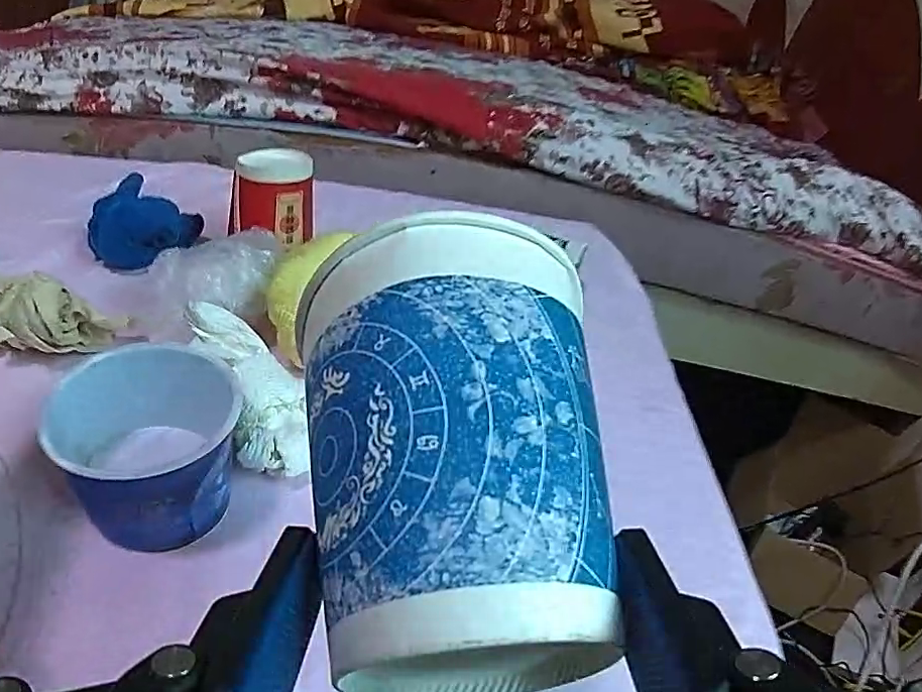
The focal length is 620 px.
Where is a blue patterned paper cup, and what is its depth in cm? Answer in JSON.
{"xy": [457, 453], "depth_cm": 9.0}
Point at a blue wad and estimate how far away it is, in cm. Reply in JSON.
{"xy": [136, 224], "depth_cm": 37.3}
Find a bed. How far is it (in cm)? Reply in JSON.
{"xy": [457, 110], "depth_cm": 63.4}
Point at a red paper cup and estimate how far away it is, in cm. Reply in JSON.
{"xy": [273, 206], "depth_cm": 37.9}
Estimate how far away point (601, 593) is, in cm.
8.9
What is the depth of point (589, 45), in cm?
130.6
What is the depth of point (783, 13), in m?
1.435
